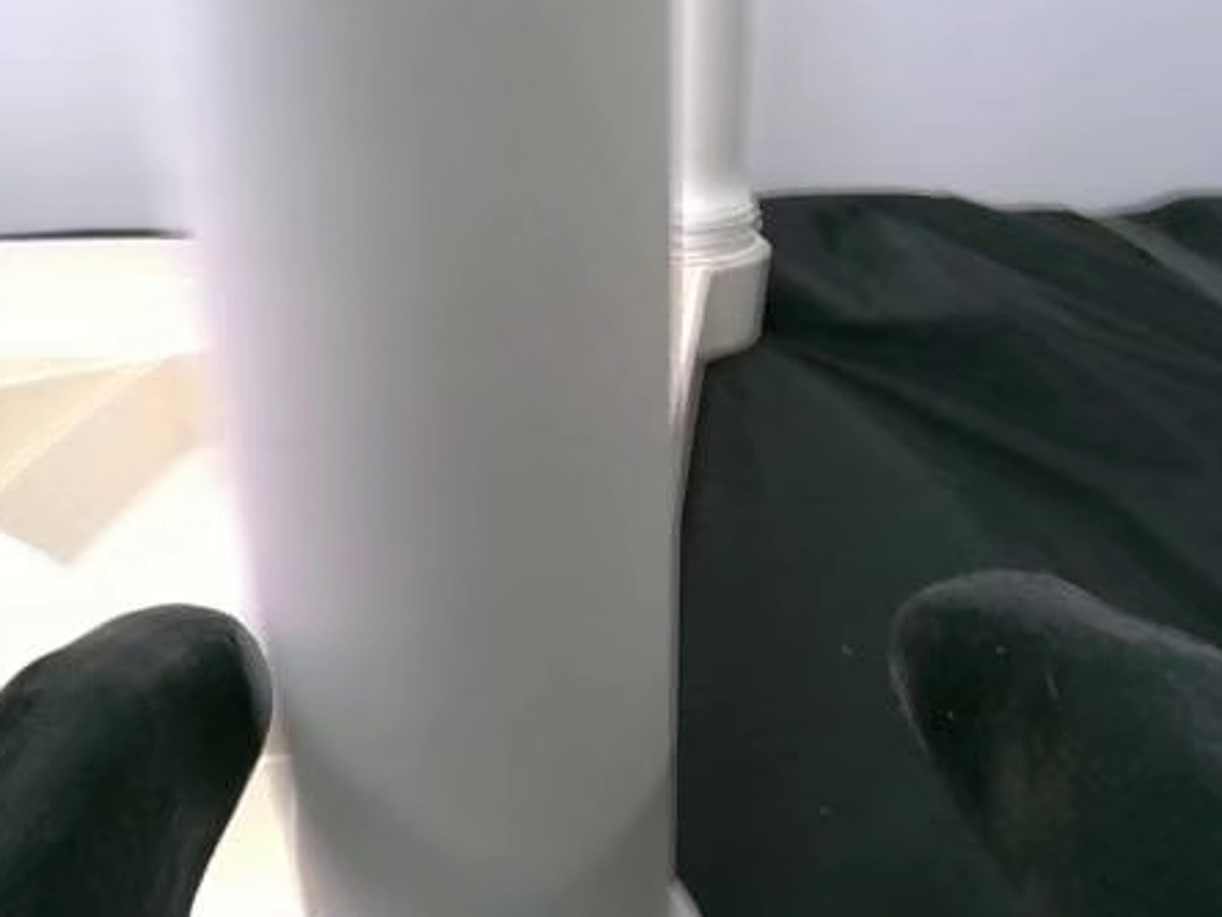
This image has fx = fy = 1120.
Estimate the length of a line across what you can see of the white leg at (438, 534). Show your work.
Physical span ≈ 3.5 cm
Opposite edges: (252, 546), (672, 519)
Span in the image = √((672 - 252)² + (546 - 519)²) = 421 px
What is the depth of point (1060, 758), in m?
0.07
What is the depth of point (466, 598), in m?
0.09
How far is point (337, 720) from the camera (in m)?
0.09
